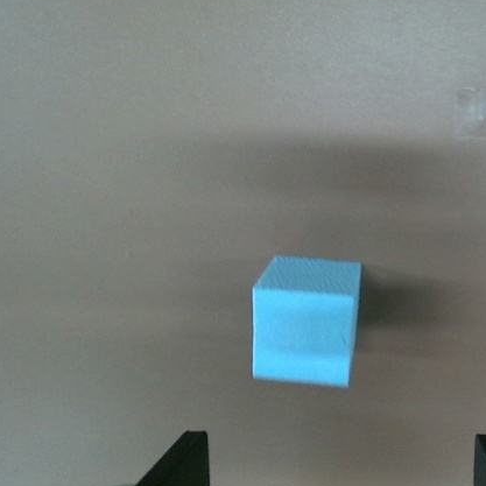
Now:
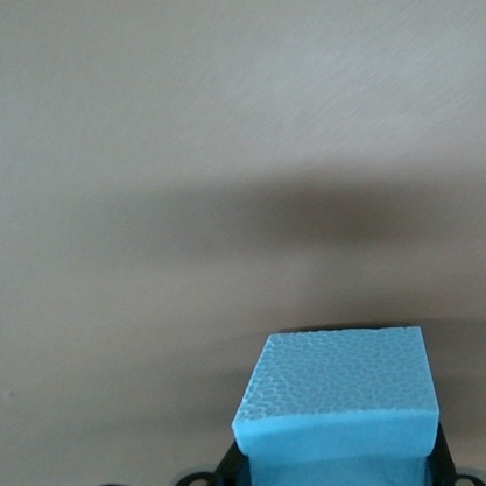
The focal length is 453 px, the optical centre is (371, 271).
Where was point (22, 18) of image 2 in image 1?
[169, 49]
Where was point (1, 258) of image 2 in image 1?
[129, 177]
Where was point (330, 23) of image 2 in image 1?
[335, 81]
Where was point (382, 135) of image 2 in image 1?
[355, 146]
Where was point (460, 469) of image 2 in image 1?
[372, 346]
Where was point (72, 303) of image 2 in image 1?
[164, 210]
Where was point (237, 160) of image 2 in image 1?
[272, 145]
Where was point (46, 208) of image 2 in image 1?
[160, 153]
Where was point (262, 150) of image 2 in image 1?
[287, 143]
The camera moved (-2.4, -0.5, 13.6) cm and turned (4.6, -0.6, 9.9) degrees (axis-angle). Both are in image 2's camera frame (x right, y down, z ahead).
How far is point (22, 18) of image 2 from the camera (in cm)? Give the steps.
In image 1: (169, 49)
Lens distortion: small
Corrected for the turn = (169, 49) rotated by (-4.6, 0.6, -9.9) degrees = (150, 129)
Parallax in x = 150 - 22 = 128 px
Pixels from centre = 150 - 371 = -221 px
Depth = (focal length * move right - pixels from centre * move ahead) / parallax = (453 * (-2.4) - (-221) * 13.6) / 128 = (-1087.2 - (-3005.6)) / 128 = 1918.4 / 128 = 15.0 cm
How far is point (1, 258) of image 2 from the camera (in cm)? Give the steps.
In image 1: (129, 177)
Lens distortion: too large to triangulate
Depth ~ 17.7 cm
